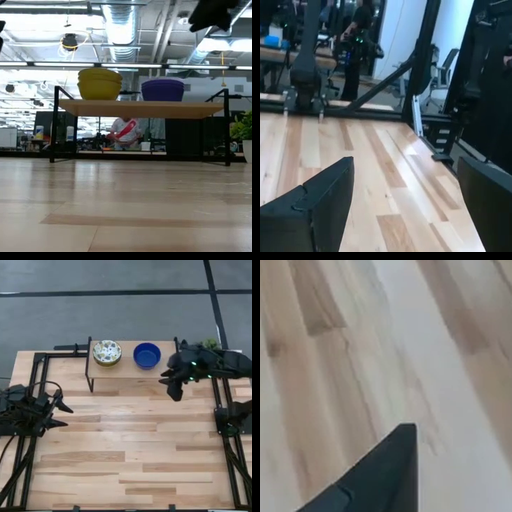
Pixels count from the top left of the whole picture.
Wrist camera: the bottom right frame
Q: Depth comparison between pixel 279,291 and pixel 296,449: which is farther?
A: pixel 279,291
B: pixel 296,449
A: A
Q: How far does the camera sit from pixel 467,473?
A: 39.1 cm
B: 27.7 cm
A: A
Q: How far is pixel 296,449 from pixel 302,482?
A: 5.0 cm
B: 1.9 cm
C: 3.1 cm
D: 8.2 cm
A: C
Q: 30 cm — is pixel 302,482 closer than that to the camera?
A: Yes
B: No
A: B
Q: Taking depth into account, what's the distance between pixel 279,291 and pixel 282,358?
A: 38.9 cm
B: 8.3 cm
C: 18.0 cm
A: B
